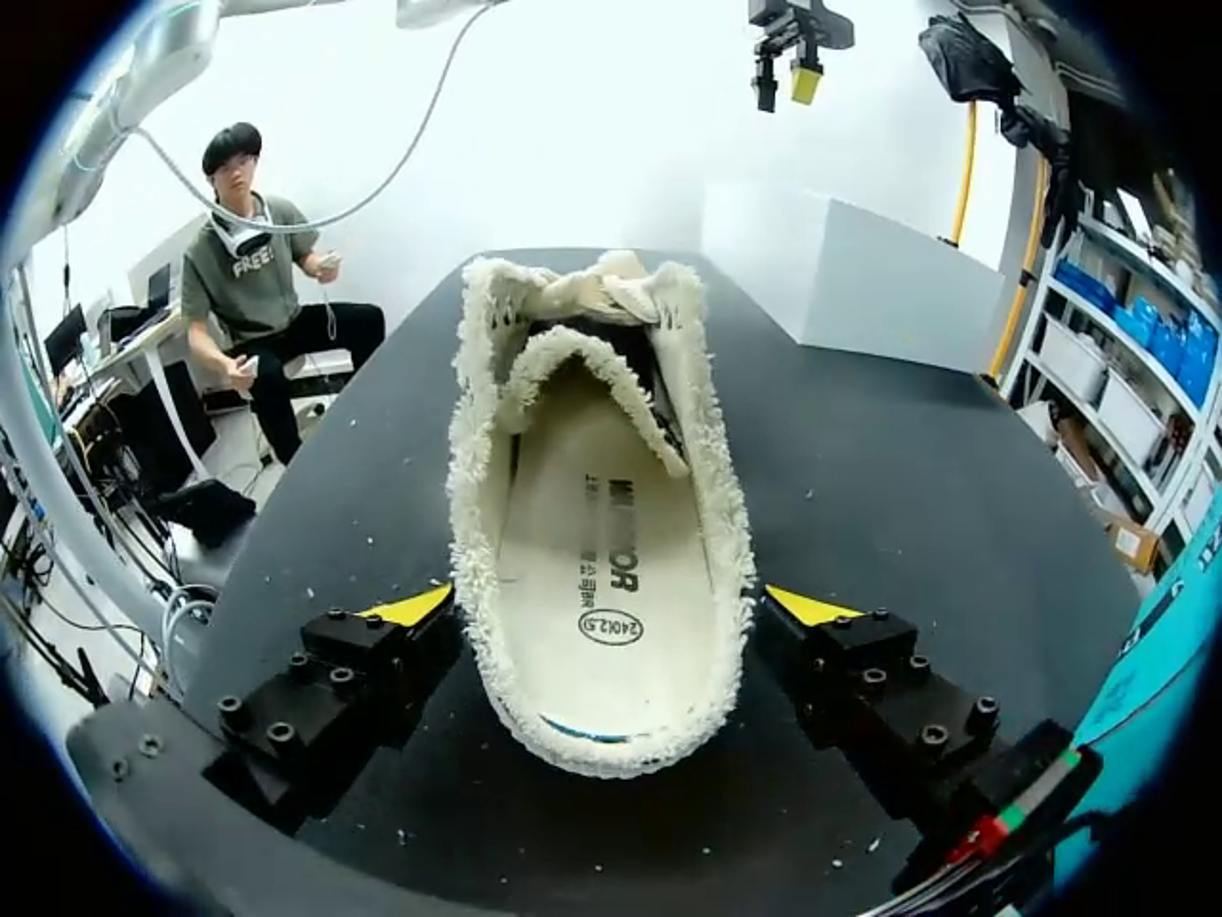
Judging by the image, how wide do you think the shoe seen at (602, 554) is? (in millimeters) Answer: Approximately 73 millimeters
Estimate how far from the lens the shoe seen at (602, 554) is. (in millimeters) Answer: Approximately 122 millimeters
